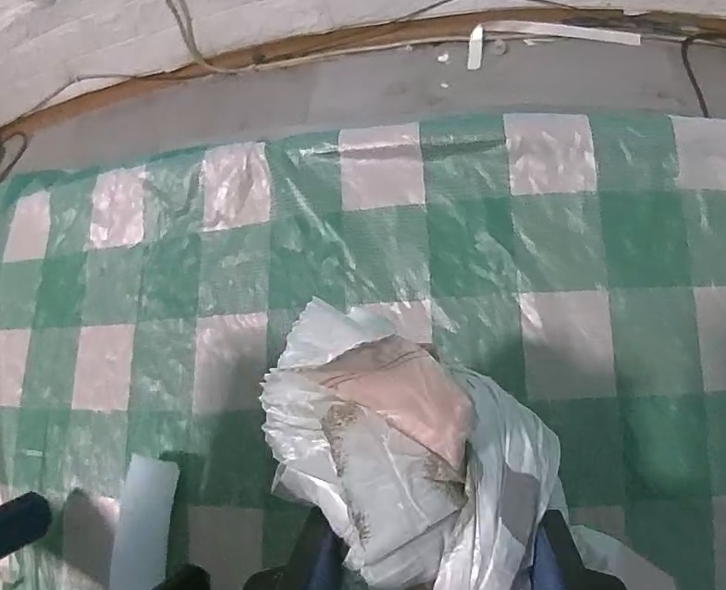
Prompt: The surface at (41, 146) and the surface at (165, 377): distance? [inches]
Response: Around 39.2 inches.

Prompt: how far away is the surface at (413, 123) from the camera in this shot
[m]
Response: Looks like 0.202 meters.

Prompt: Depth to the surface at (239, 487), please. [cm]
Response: Close to 18.9 centimeters.

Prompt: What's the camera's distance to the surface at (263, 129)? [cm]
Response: About 78.0 centimeters.

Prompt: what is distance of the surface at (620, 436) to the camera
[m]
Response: About 0.162 meters from the camera.

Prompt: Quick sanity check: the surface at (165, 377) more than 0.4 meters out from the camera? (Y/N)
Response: N

